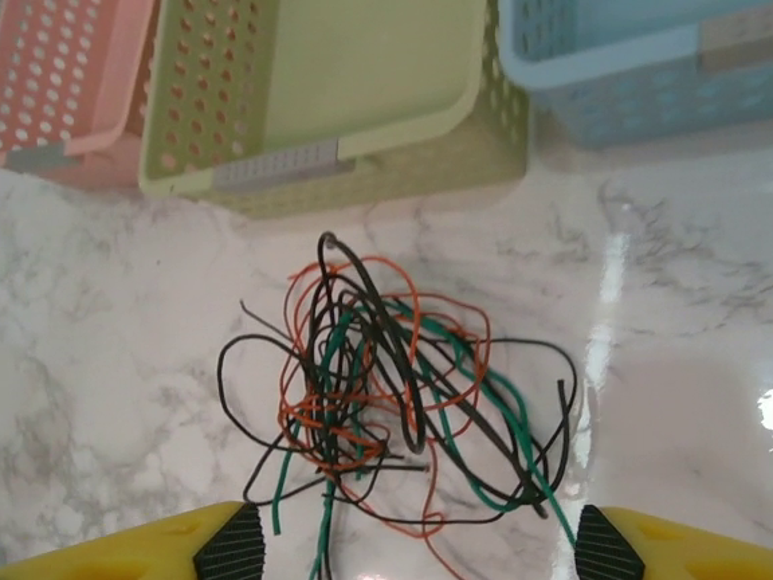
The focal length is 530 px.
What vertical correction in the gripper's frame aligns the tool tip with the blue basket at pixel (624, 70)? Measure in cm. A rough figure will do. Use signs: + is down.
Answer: -7
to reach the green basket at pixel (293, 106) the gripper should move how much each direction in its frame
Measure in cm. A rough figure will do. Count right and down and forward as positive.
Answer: (-9, -5, +32)
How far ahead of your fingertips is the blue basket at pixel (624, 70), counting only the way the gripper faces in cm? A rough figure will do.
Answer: 12
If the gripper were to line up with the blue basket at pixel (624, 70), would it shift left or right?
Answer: right
